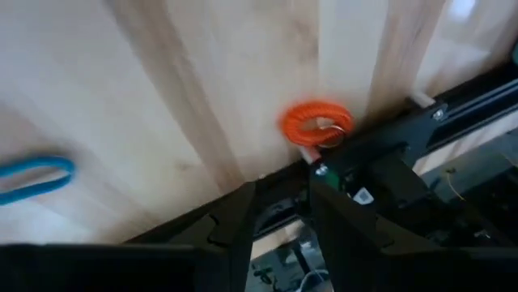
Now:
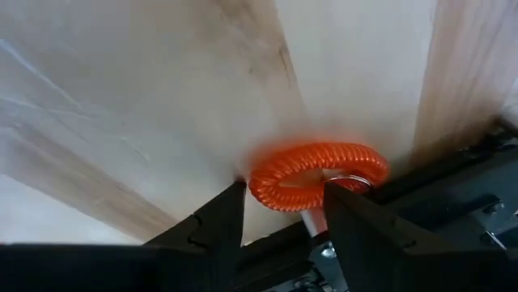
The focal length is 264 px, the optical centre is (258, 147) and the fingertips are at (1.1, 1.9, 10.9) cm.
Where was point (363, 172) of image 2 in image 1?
[341, 123]
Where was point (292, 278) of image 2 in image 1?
[292, 195]
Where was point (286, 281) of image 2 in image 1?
[288, 197]
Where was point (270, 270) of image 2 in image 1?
[281, 190]
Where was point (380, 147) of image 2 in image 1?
[349, 108]
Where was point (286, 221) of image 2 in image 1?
[289, 160]
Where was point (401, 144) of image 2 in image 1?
[360, 108]
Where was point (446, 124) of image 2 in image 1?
[383, 99]
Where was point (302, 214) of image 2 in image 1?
[302, 152]
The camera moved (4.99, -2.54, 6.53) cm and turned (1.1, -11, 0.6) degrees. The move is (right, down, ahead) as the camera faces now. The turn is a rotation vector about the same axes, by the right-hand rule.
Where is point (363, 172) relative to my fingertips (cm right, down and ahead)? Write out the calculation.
Same point in image 1: (341, 123)
Lens distortion: small
Corrected for the turn = (341, 123) rotated by (-1.1, 11, -0.6) degrees = (401, 125)
Parallax in y = 125 - 172 = -47 px
Pixels from centre = 125 - 147 = -22 px
Depth = (focal length * move down - pixels from centre * move ahead) / parallax = (264 * (-2.54) - (-22) * 6.53) / (-47) = (-670.56 - (-143.66)) / (-47) = -526.9 / (-47) = 11.2 cm
Right of the camera = (x - centre x) * depth / focal length = (363 - 258) * 11.2 / 264 = 4.5 cm
Down from the camera = (y - centre y) * depth / focal length = (172 - 147) * 11.2 / 264 = 1.1 cm
From the fingertips = (right, down, depth) - fingertips = (4.5, 1.1, 11.2) - (1.1, 1.9, 10.9) = (3.4, -0.8, 0.3) cm
Would the fingertips close on that exact spot? maybe
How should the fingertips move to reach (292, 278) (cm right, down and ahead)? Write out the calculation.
Same point in image 1: (292, 195)
Lens distortion: small
Corrected for the turn = (292, 195) rotated by (-1.1, 11, -0.6) degrees = (346, 202)
Parallax in y = 202 - 278 = -76 px
Pixels from centre = 202 - 147 = 55 px
Depth = (focal length * move down - pixels from centre * move ahead) / parallax = (264 * (-2.54) - 55 * 6.53) / (-76) = (-670.56 - 359.15) / (-76) = -1029.71 / (-76) = 13.5 cm
Right of the camera = (x - centre x) * depth / focal length = (292 - 258) * 13.5 / 264 = 1.7 cm
Down from the camera = (y - centre y) * depth / focal length = (278 - 147) * 13.5 / 264 = 6.7 cm
From the fingertips = (right, down, depth) - fingertips = (1.7, 6.7, 13.5) - (1.1, 1.9, 10.9) = (0.6, 4.8, 2.6) cm
Would the fingertips close on that exact spot? no
